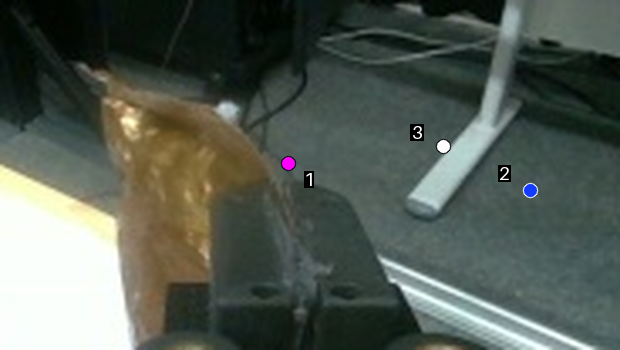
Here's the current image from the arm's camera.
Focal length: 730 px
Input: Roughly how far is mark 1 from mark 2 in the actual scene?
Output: 51cm
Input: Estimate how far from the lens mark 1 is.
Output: 165cm
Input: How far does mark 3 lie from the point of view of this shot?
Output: 174cm
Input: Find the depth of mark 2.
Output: 163cm
